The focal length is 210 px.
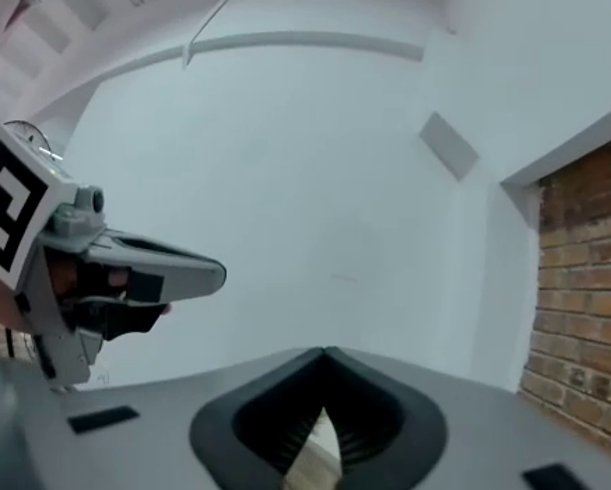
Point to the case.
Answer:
[313, 482]

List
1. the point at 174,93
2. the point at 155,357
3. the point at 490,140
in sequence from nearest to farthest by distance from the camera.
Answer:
the point at 490,140 → the point at 155,357 → the point at 174,93

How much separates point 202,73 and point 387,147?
3.330ft

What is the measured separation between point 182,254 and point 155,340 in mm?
793

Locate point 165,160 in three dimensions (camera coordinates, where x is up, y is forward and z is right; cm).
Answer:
(36.6, 80.0, -61.4)

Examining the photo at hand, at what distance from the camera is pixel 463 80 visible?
52.5cm

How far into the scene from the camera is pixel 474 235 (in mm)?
512

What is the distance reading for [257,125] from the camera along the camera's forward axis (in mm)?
763

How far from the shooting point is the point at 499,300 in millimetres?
431

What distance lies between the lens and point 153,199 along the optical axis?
780 millimetres

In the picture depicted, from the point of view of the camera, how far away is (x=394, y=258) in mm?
632

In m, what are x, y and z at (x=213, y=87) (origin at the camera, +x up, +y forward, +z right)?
(0.748, 0.832, -0.452)

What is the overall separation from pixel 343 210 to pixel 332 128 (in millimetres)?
330

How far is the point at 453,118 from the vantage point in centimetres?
51.8

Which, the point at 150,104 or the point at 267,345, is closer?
the point at 267,345

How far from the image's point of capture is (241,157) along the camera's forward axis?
749 millimetres

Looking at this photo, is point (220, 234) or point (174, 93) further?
point (174, 93)

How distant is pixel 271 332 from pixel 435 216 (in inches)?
26.16
